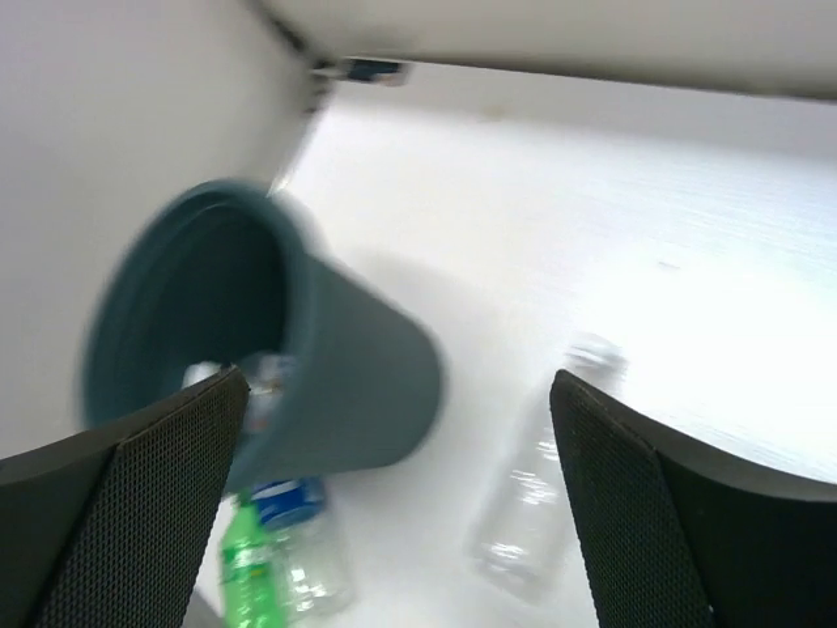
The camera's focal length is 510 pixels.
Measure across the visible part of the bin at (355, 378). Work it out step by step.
Real size ≈ 30.5 cm
Edge pixels: (111, 280), (432, 425)
Apparent size = sqrt((432 - 111)^2 + (425 - 280)^2) = 352 px
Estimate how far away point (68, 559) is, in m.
0.07
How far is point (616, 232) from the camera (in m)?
0.47
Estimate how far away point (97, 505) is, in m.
0.08
